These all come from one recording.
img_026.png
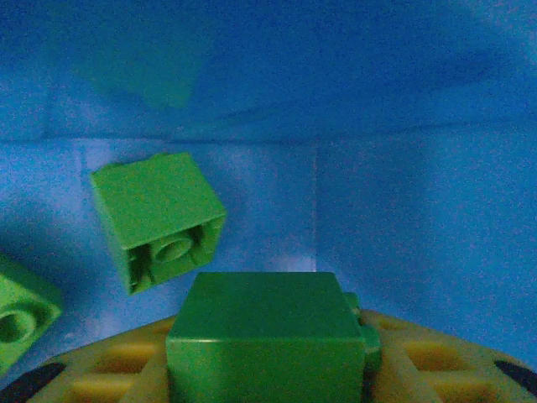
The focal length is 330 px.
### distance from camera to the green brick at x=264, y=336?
2.4 in

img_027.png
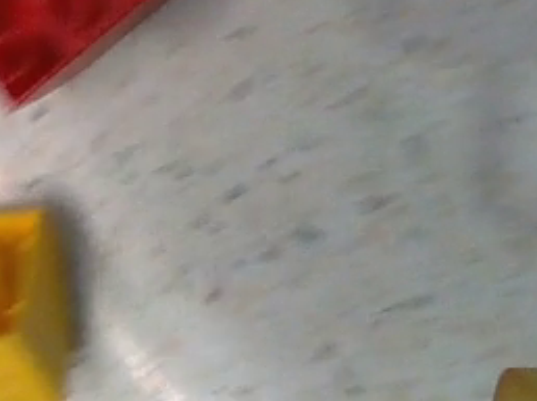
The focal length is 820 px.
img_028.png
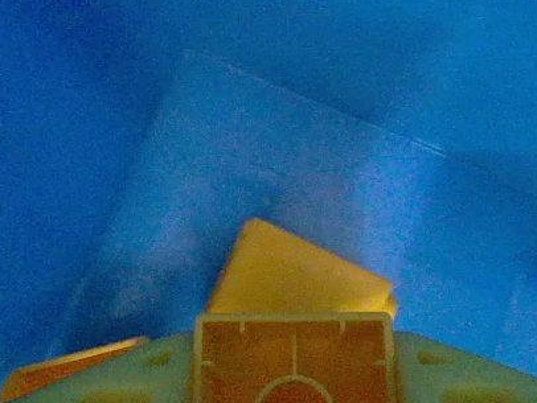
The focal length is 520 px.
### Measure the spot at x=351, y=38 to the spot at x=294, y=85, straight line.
1.7 in

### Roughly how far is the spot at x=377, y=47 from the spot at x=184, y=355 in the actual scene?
2.8 in

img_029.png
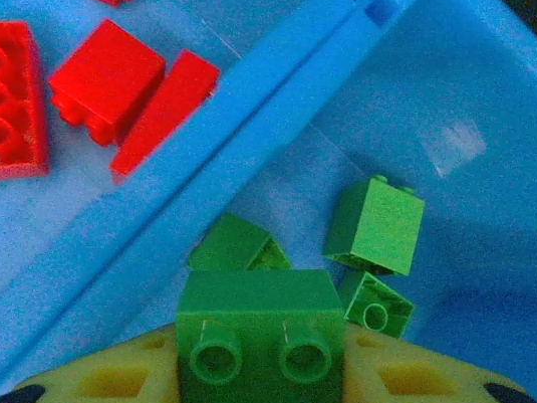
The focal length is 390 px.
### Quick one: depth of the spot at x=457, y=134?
6.3 in

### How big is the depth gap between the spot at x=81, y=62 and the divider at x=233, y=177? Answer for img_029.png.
2.8 in

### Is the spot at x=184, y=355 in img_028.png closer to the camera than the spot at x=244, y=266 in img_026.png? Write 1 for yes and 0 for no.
1

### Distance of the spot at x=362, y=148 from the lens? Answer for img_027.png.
6.9 in

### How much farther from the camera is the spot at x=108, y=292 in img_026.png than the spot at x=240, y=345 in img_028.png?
1.0 in

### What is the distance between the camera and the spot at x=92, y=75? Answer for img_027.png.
6.9 in

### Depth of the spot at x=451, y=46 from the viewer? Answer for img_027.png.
6.7 in

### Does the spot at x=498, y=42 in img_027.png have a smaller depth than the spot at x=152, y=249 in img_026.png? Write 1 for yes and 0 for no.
0

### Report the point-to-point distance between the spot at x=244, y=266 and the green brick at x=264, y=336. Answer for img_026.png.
3.3 in

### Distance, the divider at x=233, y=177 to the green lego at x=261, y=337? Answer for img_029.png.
1.4 in

